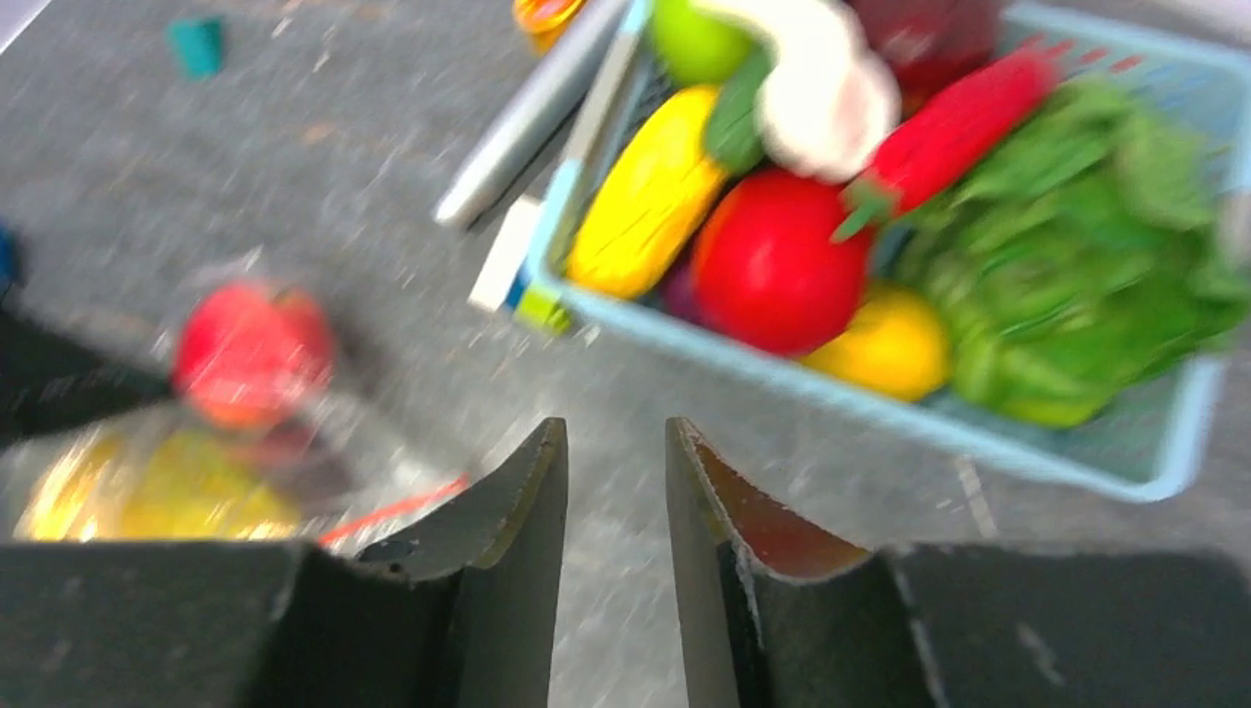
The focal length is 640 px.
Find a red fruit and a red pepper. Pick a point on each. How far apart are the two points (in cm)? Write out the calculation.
Red fruit: pixel (779, 279), depth ≈ 24.3 cm
Red pepper: pixel (944, 139), depth ≈ 23.1 cm
Difference in the image plane ≈ 7.6 cm
Depth difference = 24.3 - 23.1 = 1.2 cm
Total distance = sqrt(difference in the image plane^2 + depth difference^2) = sqrt(7.6^2 + 1.2^2) = 7.7 cm
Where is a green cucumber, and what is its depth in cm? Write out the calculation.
Position in the image: (732, 136)
Edges: (731, 173), (740, 65)
Span in the image = sqrt((740 - 731)^2 + (173 - 65)^2) = 108 px
Actual span ≈ 4.2 cm
Depth = focal length * actual span / span in the image = 640 * 4.2 / 108 = 24.9 cm
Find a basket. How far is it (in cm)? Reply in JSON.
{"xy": [1132, 456], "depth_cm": 27.2}
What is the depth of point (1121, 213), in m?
0.22
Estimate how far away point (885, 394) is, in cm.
30.1
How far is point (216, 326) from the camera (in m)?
0.33
